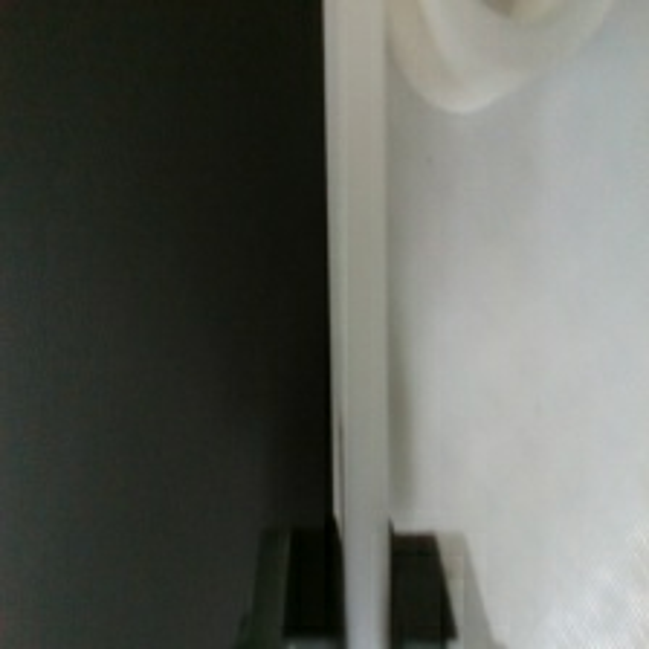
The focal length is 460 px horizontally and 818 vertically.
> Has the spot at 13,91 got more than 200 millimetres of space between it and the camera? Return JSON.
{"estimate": false}
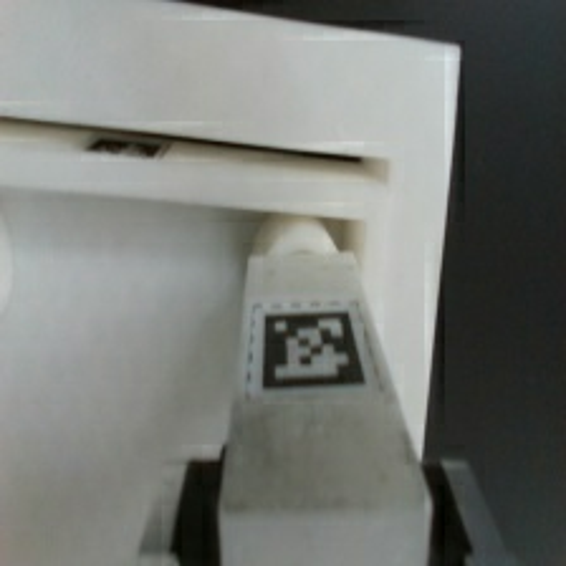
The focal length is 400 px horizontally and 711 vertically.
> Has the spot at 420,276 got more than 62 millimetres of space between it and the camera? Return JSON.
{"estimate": true}
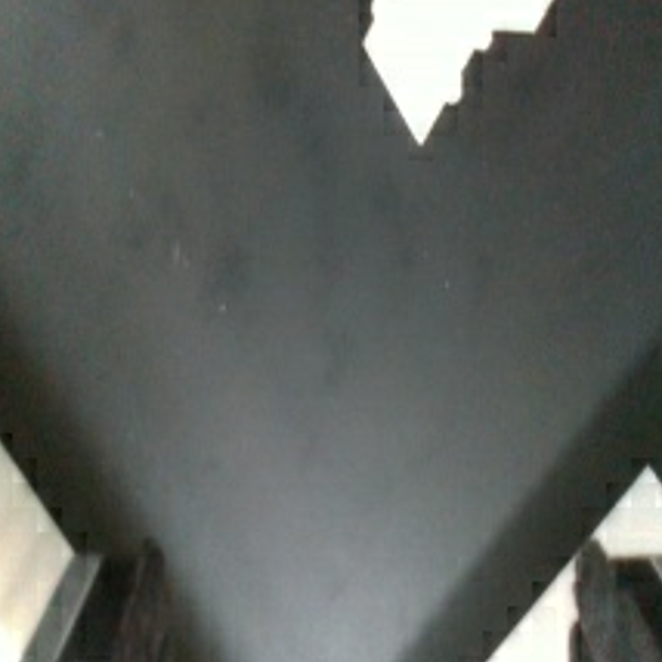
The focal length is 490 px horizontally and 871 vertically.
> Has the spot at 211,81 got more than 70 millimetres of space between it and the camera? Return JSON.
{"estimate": true}
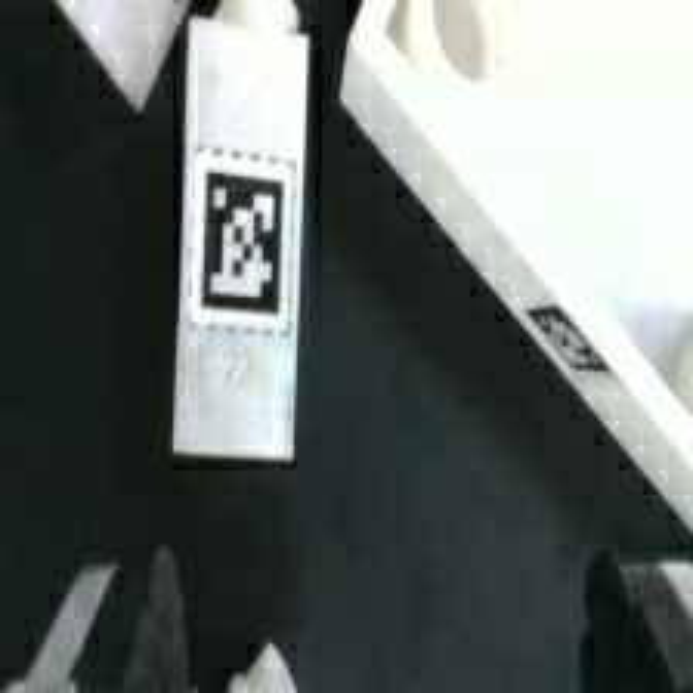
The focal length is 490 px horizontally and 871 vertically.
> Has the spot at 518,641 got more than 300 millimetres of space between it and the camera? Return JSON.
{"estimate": false}
